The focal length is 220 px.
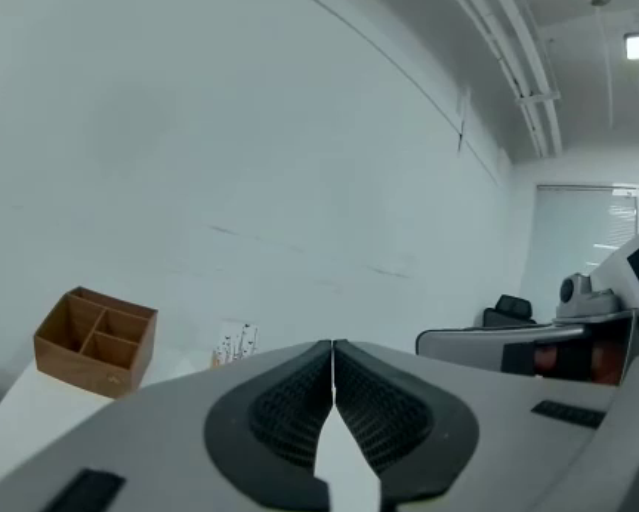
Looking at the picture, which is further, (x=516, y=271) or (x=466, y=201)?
(x=516, y=271)

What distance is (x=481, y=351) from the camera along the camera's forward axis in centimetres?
10.2

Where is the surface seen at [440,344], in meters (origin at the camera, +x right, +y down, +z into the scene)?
(0.073, 0.055, 0.123)

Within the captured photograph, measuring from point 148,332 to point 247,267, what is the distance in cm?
38.6

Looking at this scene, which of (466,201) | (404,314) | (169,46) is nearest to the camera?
(169,46)

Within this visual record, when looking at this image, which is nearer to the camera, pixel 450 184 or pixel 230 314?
pixel 230 314

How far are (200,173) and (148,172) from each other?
0.152 metres

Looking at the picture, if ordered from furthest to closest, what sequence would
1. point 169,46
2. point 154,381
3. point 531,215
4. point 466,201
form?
point 531,215 → point 466,201 → point 169,46 → point 154,381

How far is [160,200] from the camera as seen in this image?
1.841 feet

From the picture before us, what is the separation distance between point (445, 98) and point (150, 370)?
76.36 inches

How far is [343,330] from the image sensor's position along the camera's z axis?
3.243 feet

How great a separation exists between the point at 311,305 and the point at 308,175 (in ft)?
1.640

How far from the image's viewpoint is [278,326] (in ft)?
2.702

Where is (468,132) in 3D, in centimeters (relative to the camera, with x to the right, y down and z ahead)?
(111.3, -90.6, 131.3)

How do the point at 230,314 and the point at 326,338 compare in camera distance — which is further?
the point at 326,338

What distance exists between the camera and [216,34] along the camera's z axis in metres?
0.501

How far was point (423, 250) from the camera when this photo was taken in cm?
119.9

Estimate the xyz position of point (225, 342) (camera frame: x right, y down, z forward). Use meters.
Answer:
(-0.204, 0.191, 0.461)

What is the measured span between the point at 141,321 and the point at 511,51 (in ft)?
7.333

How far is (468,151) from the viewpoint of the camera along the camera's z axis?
1334 millimetres

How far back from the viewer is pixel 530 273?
5.567 feet

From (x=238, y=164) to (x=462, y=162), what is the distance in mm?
1460

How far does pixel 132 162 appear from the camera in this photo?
498mm
